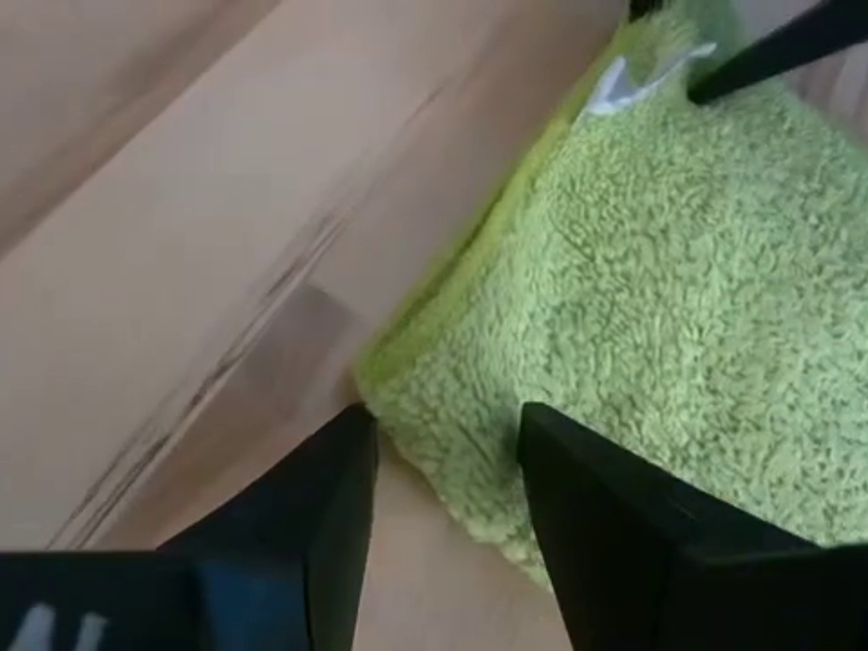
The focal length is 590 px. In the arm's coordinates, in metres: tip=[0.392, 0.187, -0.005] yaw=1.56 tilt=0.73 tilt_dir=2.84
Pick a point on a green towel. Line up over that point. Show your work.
Green towel: at (698, 283)
Going straight down, the gripper lands at: (445, 427)
Gap right in the picture ~ 0.058 m
Gap up in the picture ~ 0.033 m
Picture right, in the arm's axes = (cos(yaw), sin(yaw)) = (cos(1.56), sin(1.56)) = (0.011, 1.000)
Picture up, in the arm's axes = (-sin(yaw), cos(yaw)) = (-1.000, 0.011)
Move = gap right * picture right + gap up * picture up = 0.058 * (0.011, 1.000) + 0.033 * (-1.000, 0.011) = (-0.032, 0.058) m
Target = tip + move = (0.392, 0.187) + (-0.032, 0.058) = (0.360, 0.245) m
Length of the move = sqrt((-0.032)**2 + 0.058**2) = 0.066 m
Lined up to begin with (within 0.02 m)? 0.066 >= 0.02, so no
